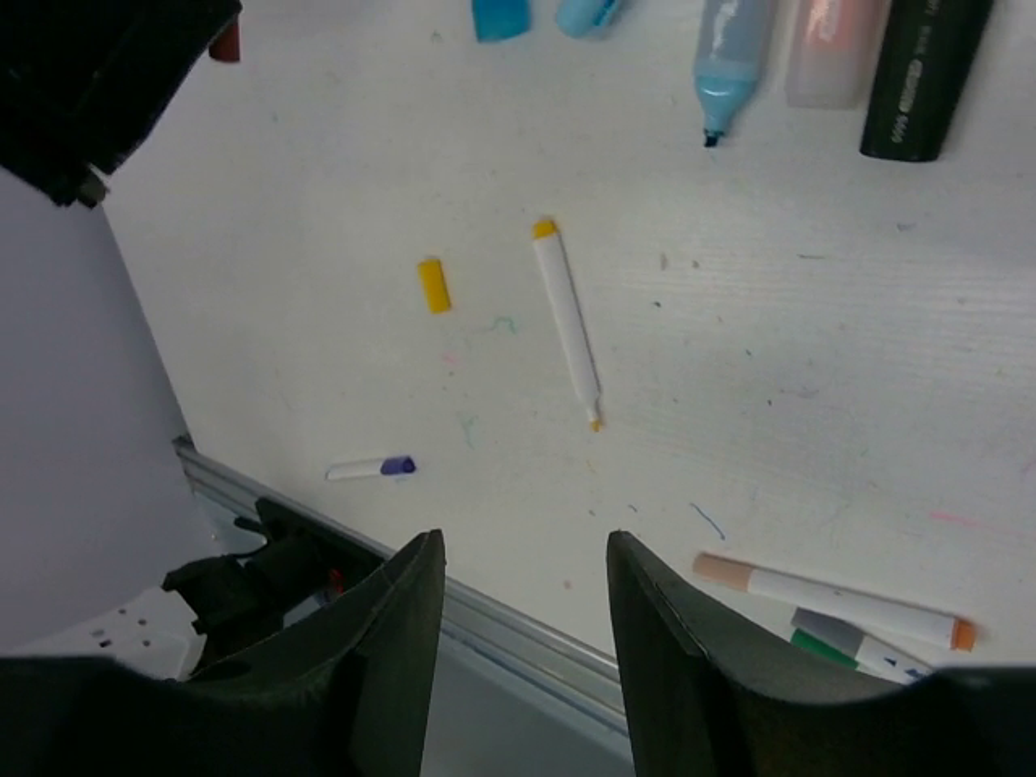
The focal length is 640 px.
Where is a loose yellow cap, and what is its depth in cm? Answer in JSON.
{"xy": [433, 282], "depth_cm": 37.3}
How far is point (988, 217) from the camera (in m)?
0.20
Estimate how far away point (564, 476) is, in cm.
38.2
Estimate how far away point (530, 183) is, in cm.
31.0
